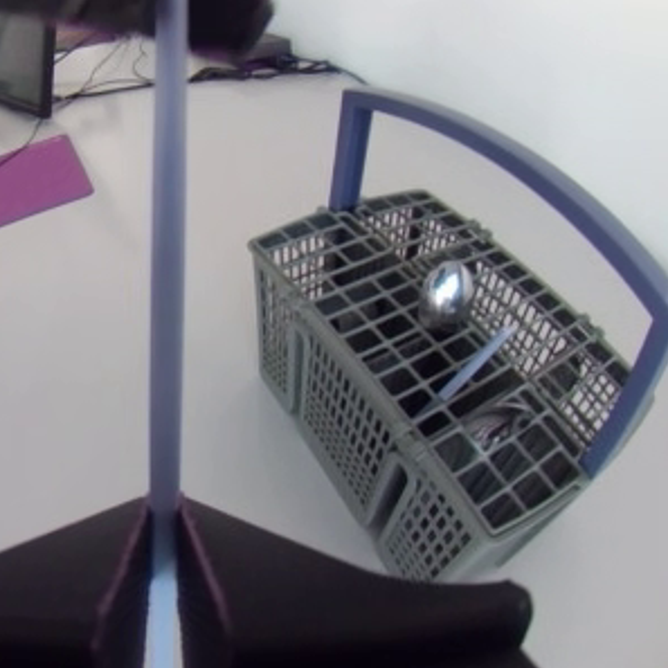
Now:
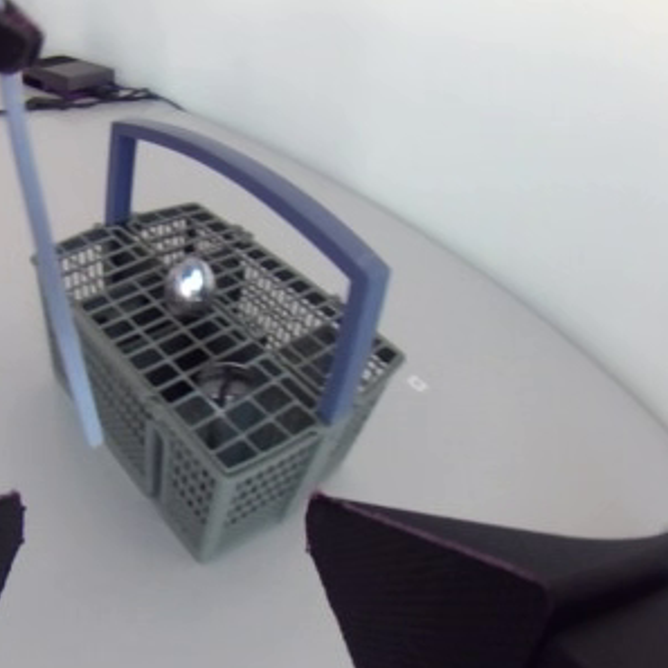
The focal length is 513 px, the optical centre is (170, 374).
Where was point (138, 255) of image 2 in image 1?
[374, 249]
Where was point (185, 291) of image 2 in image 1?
[438, 299]
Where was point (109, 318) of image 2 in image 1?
[349, 325]
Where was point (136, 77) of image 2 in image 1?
[314, 48]
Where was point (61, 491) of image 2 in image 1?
[264, 513]
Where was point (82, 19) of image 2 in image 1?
out of view
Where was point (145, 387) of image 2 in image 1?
[400, 419]
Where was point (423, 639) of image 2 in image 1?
on the gripper
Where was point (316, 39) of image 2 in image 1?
[507, 14]
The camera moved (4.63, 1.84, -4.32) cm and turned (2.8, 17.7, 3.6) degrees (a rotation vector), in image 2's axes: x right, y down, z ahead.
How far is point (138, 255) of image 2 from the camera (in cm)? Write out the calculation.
Same point in image 1: (374, 249)
Lens distortion: too large to triangulate
Depth ≈ 34.1 cm
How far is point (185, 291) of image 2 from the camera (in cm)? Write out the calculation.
Same point in image 1: (438, 299)
Lens distortion: too large to triangulate
Depth ≈ 29.1 cm
